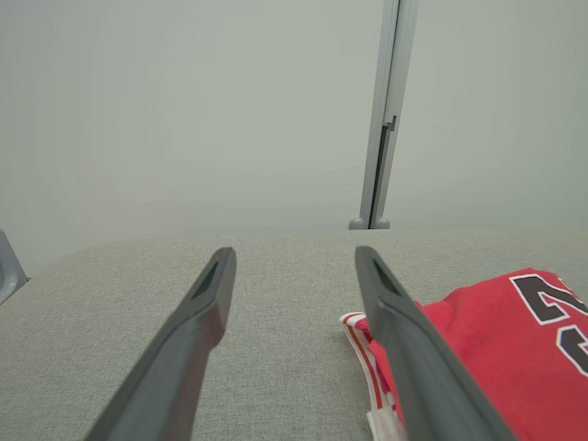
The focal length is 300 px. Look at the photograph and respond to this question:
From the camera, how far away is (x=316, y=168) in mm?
764

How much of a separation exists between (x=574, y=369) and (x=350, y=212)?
2.121 feet

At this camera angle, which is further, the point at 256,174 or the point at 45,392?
the point at 256,174

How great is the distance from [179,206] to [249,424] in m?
0.673

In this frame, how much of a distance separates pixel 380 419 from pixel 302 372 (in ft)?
0.223

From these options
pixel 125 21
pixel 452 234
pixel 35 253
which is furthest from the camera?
pixel 35 253

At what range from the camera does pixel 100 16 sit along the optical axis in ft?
2.011

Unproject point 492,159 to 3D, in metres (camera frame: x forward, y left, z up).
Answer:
(0.760, -0.522, 0.160)

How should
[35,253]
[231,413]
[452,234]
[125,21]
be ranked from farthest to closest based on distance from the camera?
[35,253]
[125,21]
[452,234]
[231,413]

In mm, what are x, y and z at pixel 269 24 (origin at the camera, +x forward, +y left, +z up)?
(631, 48, 407)

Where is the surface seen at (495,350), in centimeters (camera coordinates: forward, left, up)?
(20.2, -14.5, -9.4)

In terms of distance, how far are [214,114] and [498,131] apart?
0.697 meters

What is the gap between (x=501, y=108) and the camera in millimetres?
705

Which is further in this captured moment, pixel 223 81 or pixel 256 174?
pixel 256 174

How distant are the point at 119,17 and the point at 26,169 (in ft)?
1.422

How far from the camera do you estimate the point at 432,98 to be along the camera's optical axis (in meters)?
0.695

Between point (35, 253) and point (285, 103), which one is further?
point (35, 253)

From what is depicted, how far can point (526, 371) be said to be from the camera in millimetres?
190

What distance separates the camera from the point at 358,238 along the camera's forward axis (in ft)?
1.495

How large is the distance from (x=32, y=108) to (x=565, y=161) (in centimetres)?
133.2

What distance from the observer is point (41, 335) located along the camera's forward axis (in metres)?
0.288

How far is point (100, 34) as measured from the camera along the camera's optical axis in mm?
627

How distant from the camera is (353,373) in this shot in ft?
0.774
